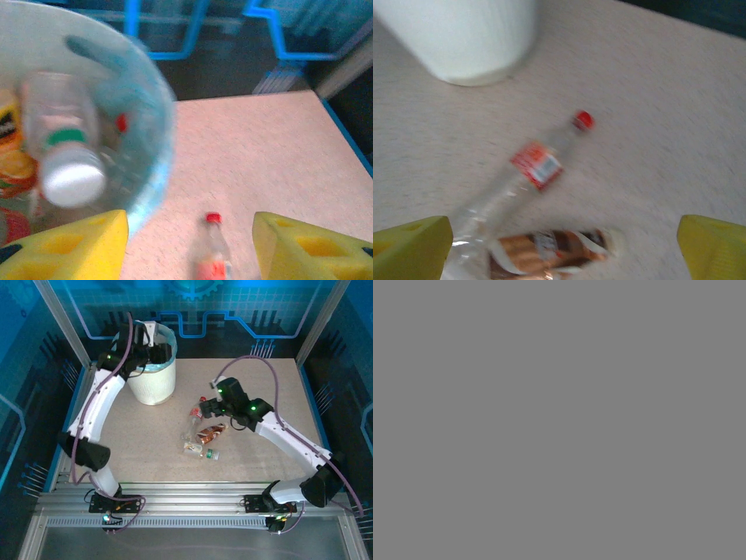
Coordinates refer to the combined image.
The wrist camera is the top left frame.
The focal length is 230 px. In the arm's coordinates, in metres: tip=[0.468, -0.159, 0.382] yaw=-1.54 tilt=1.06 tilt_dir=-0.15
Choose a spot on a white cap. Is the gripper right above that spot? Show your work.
White cap: pixel (69, 178)
Spot straight below the gripper: (129, 266)
Gap right in the picture ≈ -0.065 m
Gap up in the picture ≈ 0.037 m
Picture right, in the arm's axes = (cos(yaw), sin(yaw)) = (cos(-1.54), sin(-1.54)) = (0.031, -1.000)
Picture up, in the arm's axes = (-sin(yaw), cos(yaw)) = (1.000, 0.031)
Move = gap right × picture right + gap up × picture up = -0.065 × (0.031, -1.000) + 0.037 × (1.000, 0.031) = (0.035, 0.066) m
Target = tip + move = (0.468, -0.159) + (0.035, 0.066) = (0.503, -0.093) m
Distance to move = √(0.035² + 0.066²) = 0.075 m
Lined up (within 0.02 m)? 0.075 ≥ 0.02, so no
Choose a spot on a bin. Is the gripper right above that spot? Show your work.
Bin: pixel (149, 116)
Spot straight below the gripper: (129, 266)
Gap right in the picture ≈ -0.017 m (as if seen from straight overhead; perspective puts the point's pixel right of the landing spot)
Gap up in the picture ≈ 0.104 m
Picture right, in the arm's axes = (cos(yaw), sin(yaw)) = (cos(-1.54), sin(-1.54)) = (0.031, -1.000)
Picture up, in the arm's axes = (-sin(yaw), cos(yaw)) = (1.000, 0.031)
Move = gap right × picture right + gap up × picture up = -0.017 × (0.031, -1.000) + 0.104 × (1.000, 0.031) = (0.103, 0.020) m
Target = tip + move = (0.468, -0.159) + (0.103, 0.020) = (0.571, -0.139) m
Distance to move = √(0.103² + 0.020²) = 0.105 m
Lined up (within 0.02 m)? 0.105 ≥ 0.02, so no
